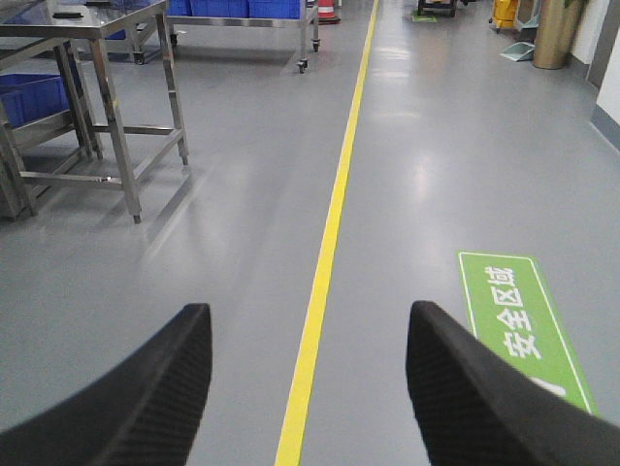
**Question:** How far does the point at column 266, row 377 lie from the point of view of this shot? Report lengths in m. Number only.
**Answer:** 1.379

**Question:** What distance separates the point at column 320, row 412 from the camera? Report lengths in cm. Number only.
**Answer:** 128.8

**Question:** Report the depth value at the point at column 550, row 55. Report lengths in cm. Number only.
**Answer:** 394.5

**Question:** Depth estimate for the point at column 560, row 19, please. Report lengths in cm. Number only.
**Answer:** 378.3

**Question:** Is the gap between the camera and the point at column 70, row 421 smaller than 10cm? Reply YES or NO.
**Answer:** YES

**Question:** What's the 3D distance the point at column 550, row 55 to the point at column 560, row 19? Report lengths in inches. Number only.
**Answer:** 11.1

